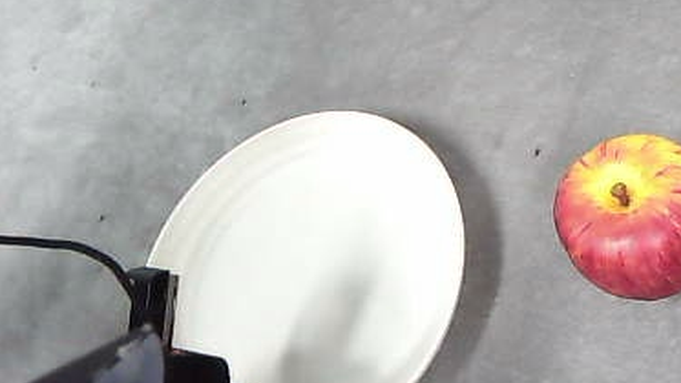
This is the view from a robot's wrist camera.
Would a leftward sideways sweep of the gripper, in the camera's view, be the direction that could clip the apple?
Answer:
no
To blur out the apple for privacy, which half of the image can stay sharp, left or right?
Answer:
left
